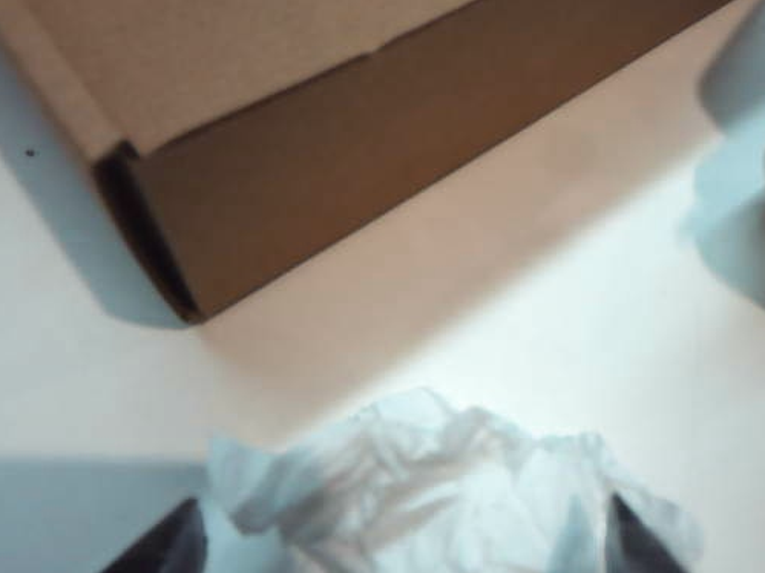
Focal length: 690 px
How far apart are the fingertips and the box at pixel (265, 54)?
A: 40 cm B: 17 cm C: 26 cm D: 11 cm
D
